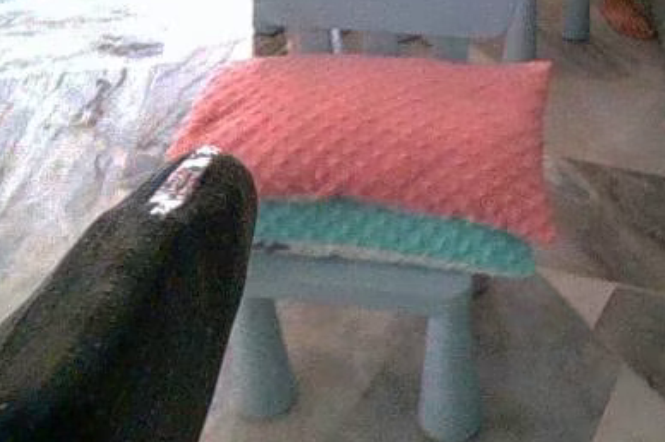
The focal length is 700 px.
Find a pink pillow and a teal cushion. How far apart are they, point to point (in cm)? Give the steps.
Pink pillow: at (427, 136), depth ≈ 74.1 cm
Teal cushion: at (340, 226), depth ≈ 77.4 cm
Gap across the image ≈ 13.9 cm
Depth gap = 77.4 - 74.1 = 3.3 cm
Straight-line distance = sqrt(gap across the image^2 + depth gap^2) = sqrt(13.9^2 + 3.3^2) = 14.3 cm
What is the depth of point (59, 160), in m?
1.425
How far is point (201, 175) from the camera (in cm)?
8.9
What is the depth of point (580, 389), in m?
1.008
